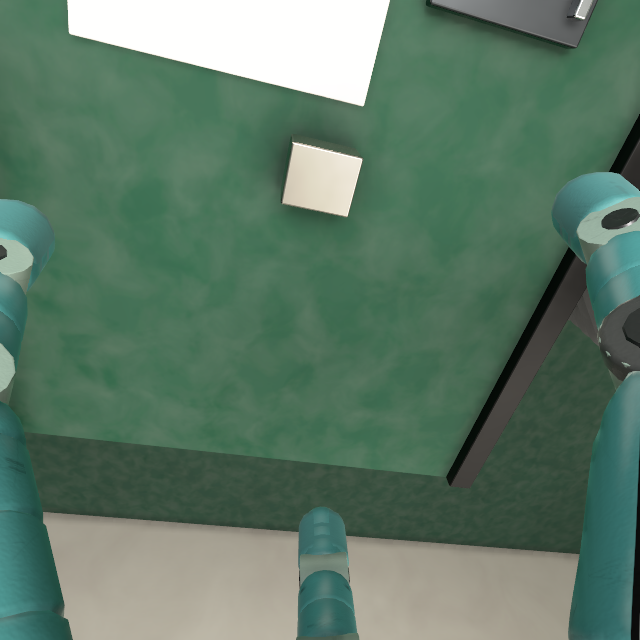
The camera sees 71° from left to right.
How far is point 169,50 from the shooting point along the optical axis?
327 millimetres

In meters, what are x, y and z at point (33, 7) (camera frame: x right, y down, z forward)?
(-0.200, -0.218, 0.312)

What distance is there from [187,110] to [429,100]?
0.19 metres

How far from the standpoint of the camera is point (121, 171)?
370mm

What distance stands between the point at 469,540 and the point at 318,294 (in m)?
1.90

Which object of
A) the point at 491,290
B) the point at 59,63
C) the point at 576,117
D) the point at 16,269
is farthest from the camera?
the point at 491,290

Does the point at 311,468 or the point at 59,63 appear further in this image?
the point at 311,468

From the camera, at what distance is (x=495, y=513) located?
1.85 metres

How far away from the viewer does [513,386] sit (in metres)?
0.50

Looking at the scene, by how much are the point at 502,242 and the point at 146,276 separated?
0.34 meters

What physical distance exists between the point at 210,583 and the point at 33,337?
1450 millimetres

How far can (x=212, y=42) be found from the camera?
32.7 cm

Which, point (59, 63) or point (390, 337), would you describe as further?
point (390, 337)

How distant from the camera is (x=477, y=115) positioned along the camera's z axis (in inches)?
14.49

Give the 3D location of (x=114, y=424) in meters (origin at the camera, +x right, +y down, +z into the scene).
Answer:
(-0.233, 0.118, 0.507)

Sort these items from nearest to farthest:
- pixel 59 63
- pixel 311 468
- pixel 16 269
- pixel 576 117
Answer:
1. pixel 16 269
2. pixel 59 63
3. pixel 576 117
4. pixel 311 468

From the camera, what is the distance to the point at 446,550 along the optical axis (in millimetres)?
1905

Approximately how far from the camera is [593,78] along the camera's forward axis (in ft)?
1.18

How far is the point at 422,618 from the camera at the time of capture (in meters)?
1.64

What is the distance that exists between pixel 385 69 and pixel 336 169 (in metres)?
0.09

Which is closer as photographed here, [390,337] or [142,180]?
[142,180]

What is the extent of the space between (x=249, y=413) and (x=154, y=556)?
4.647ft

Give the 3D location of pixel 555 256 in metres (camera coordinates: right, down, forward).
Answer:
(0.231, -0.062, 0.439)
